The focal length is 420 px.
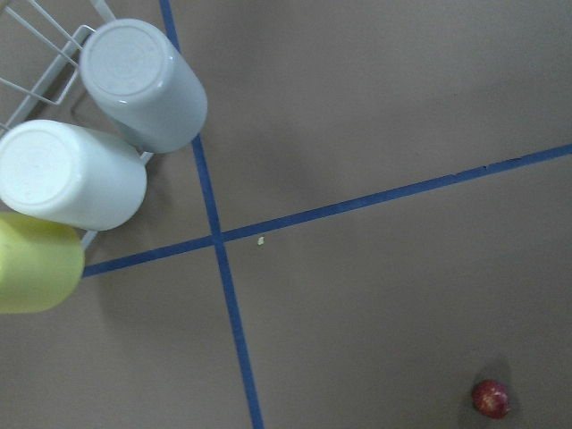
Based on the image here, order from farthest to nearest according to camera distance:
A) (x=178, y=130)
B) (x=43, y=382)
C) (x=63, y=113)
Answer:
(x=63, y=113) > (x=43, y=382) > (x=178, y=130)

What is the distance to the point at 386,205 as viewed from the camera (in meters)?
0.40

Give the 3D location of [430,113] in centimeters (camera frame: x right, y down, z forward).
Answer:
(14.1, -10.2, 40.9)

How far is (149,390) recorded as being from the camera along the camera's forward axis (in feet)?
1.23

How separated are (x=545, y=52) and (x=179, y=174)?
387 mm

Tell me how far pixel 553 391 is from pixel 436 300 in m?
0.13

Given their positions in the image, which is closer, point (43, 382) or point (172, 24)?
point (43, 382)

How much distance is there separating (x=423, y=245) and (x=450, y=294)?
0.05 meters

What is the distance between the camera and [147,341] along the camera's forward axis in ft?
1.25

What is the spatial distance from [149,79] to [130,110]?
2.4 centimetres

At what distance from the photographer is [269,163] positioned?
40.1cm

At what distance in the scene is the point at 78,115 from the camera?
40.2 cm

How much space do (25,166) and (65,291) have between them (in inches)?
4.00

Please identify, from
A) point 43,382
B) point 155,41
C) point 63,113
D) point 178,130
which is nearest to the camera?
point 155,41

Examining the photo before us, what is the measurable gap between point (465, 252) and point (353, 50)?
8.89 inches

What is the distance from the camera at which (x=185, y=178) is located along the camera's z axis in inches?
15.70

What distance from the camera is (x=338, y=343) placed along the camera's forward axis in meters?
0.38

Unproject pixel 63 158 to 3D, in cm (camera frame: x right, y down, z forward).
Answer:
(-13.1, -3.4, 24.4)

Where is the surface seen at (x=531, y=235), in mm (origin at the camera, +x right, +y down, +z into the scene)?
(234, 18, 397)

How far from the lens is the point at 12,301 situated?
256 millimetres

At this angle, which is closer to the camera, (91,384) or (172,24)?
(91,384)

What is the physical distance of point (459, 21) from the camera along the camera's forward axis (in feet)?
1.38

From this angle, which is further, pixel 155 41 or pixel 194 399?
pixel 194 399
